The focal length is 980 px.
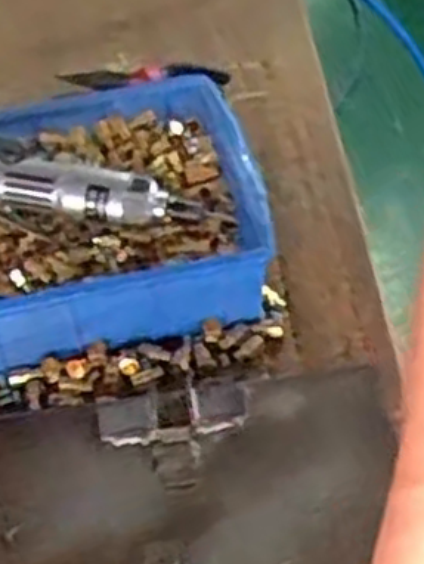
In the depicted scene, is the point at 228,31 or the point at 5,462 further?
the point at 228,31

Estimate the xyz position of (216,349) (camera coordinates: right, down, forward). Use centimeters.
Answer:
(0.3, 4.8, 70.5)

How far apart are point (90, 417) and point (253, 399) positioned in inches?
4.38

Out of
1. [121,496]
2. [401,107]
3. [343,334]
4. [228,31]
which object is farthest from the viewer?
[401,107]

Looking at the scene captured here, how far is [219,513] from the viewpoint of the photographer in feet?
2.010

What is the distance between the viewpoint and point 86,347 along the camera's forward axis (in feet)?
2.282

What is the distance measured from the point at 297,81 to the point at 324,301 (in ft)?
0.850

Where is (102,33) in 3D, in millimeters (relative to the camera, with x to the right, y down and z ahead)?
(-108, -244, 965)

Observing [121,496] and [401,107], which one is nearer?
[121,496]

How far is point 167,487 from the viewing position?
24.66 inches

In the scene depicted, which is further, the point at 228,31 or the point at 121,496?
the point at 228,31

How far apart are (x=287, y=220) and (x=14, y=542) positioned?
34.4 centimetres

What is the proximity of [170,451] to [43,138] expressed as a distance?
0.905 feet

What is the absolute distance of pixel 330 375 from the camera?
67.5 cm

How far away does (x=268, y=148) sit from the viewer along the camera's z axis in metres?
0.855

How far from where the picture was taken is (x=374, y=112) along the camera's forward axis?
1960 mm

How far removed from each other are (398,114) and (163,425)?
143.8cm

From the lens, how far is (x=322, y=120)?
0.870m

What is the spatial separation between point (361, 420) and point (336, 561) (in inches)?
4.02

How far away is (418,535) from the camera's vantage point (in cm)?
40.0

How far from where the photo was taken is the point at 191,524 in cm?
60.8

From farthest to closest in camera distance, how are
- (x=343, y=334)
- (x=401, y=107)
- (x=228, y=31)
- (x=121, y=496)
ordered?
(x=401, y=107)
(x=228, y=31)
(x=343, y=334)
(x=121, y=496)

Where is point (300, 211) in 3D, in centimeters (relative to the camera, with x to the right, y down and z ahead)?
(7.1, -5.7, 80.7)
